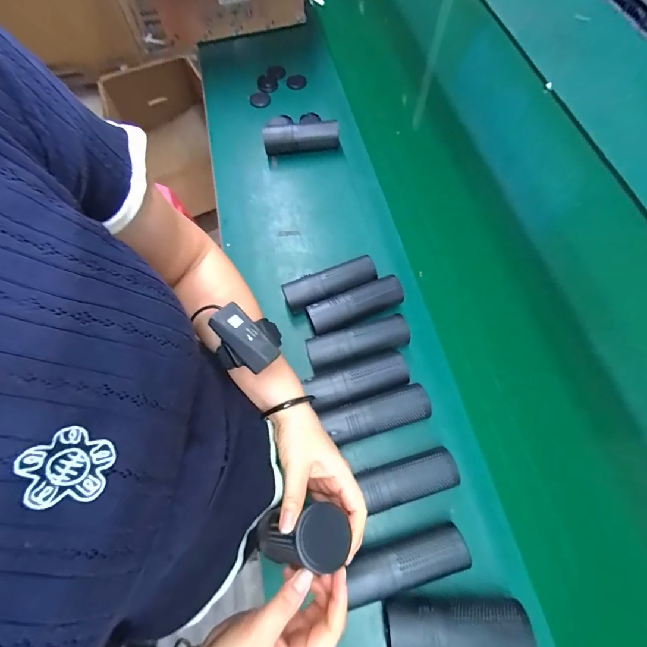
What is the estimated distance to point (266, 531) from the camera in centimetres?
38.6

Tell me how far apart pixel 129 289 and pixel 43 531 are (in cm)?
11.9

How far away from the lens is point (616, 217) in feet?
2.392

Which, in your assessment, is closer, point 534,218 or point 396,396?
point 396,396

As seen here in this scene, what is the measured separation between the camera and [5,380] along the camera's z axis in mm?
140

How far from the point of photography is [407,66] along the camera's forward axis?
127.2 centimetres

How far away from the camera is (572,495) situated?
571 millimetres

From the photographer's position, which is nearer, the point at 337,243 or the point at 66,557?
the point at 66,557

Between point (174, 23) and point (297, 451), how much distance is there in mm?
1177

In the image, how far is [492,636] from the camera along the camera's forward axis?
0.382 m

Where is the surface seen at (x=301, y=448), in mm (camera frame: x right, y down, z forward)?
(-22, 122, 329)

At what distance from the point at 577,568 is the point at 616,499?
0.415 ft

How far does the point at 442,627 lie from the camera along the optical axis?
1.272 feet

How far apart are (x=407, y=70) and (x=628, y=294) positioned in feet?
3.674

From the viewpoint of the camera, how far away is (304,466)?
32.0 cm

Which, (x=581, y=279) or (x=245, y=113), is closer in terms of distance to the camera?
(x=581, y=279)

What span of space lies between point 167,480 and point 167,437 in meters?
0.027

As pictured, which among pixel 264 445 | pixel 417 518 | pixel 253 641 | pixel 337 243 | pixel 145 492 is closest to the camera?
pixel 145 492

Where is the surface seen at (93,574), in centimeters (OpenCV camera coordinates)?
(-10.8, 11.7, 15.7)

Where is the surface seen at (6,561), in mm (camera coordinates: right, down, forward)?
(-130, 98, 138)

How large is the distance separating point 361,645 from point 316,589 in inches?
7.74

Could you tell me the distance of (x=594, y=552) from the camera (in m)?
0.533

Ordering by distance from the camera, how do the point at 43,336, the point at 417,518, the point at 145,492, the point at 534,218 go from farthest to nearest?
the point at 534,218, the point at 417,518, the point at 145,492, the point at 43,336
